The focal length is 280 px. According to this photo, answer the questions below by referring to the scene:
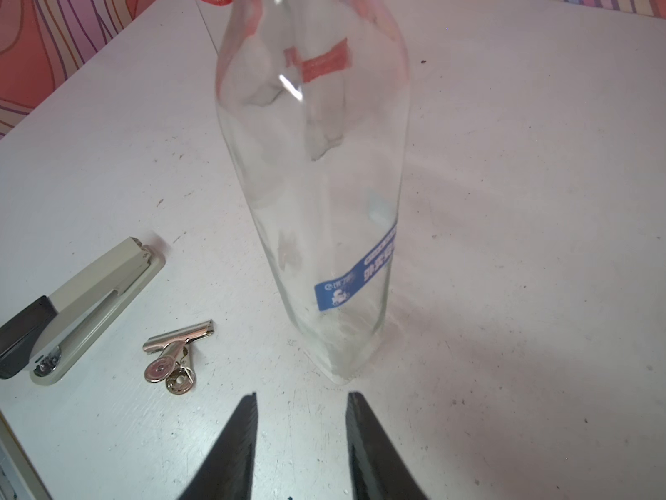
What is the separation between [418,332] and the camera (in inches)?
9.54

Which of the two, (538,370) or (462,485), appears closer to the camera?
(462,485)

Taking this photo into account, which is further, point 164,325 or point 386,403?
point 164,325

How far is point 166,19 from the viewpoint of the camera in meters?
0.458

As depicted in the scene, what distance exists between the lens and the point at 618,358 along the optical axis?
0.229 m

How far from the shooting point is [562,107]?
324mm

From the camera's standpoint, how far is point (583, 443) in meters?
0.210

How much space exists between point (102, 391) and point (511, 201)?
414 mm

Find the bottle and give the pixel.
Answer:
(307, 173)

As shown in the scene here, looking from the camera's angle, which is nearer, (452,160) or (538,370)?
(538,370)

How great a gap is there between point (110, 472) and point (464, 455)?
275mm

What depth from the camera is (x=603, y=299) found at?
0.246 m

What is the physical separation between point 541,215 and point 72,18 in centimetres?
73.3

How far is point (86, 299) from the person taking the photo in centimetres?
22.9

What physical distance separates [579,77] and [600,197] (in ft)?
0.482

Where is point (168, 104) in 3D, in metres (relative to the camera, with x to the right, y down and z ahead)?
(-0.234, -0.193, 0.375)

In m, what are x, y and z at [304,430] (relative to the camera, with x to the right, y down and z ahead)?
(-0.023, 0.131, 0.217)

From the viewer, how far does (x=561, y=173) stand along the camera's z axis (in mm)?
293
